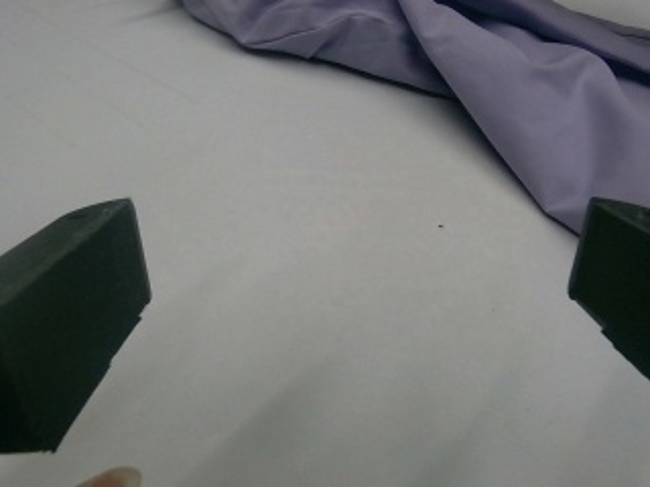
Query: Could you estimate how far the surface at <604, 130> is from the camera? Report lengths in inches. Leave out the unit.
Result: 7.9
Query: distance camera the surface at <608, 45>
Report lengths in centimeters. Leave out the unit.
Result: 26.0
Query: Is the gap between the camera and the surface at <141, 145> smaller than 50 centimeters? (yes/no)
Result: Yes
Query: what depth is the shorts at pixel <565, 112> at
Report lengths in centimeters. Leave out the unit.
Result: 20.3
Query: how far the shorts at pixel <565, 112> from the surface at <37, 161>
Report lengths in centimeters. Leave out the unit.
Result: 23.9
